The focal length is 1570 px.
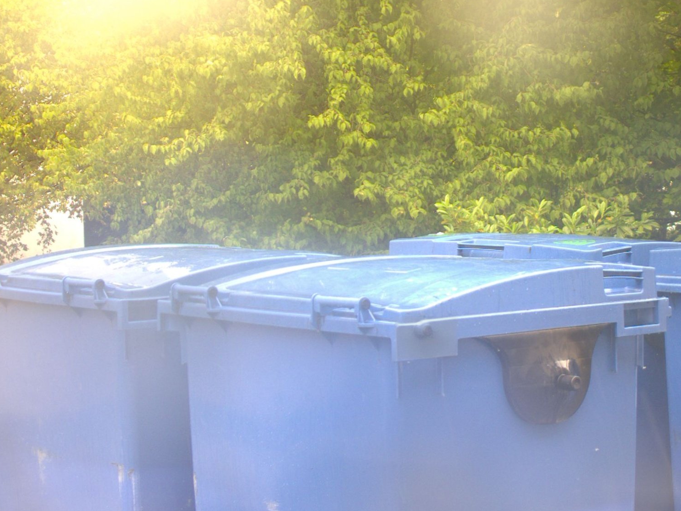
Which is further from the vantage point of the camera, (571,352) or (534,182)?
(534,182)

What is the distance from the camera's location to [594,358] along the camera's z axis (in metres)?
4.15

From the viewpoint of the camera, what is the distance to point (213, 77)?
375 inches

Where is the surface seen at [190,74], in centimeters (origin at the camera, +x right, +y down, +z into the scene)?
(-95, -114, 995)

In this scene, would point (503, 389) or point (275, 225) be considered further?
point (275, 225)

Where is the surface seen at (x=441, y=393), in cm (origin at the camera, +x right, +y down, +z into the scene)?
(26, 35, 401)

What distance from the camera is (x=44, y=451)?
17.4 ft

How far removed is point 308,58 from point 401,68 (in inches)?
57.1

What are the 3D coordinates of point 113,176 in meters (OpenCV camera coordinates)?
(-1.79, -0.62, 12.38)

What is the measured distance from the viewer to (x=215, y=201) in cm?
1095

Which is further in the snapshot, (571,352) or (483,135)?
(483,135)

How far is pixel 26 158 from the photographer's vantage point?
14.7 meters

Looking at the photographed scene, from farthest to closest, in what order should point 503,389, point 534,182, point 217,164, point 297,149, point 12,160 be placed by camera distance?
point 12,160, point 217,164, point 297,149, point 534,182, point 503,389

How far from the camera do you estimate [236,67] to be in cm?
943

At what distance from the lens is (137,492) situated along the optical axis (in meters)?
5.05

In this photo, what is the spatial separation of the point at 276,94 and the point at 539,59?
1.76m

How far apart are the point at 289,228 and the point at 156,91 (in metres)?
1.56

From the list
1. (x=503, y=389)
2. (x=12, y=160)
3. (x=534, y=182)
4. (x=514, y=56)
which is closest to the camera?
(x=503, y=389)

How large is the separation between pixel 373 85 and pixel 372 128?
0.85m

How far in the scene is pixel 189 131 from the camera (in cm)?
1112

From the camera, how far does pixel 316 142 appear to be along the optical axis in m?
10.2

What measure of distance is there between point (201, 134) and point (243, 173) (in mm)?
707

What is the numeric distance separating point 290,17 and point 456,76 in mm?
1579
